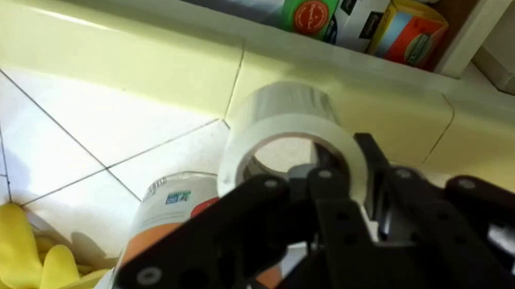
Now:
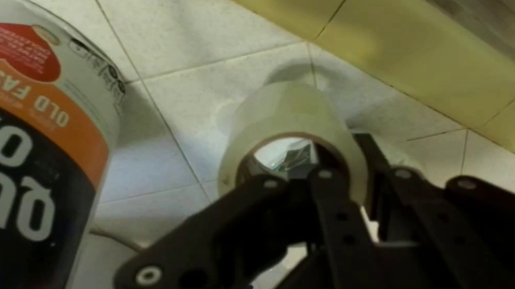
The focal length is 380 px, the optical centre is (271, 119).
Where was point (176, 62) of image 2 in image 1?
hidden
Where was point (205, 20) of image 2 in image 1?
hidden
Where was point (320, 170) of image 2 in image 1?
on the gripper
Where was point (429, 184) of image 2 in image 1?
on the gripper
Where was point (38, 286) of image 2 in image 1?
out of view
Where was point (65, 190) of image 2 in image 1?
out of view
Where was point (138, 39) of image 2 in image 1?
hidden
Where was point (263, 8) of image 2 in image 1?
hidden
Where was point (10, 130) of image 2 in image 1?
hidden
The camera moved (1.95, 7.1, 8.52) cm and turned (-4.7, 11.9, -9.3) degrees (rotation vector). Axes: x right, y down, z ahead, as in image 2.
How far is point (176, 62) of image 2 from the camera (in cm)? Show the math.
In image 1: hidden, so can't triangulate
Estimated depth ≈ 23.6 cm
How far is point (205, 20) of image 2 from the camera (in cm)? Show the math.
In image 1: hidden, so can't triangulate
Estimated depth ≈ 21.9 cm
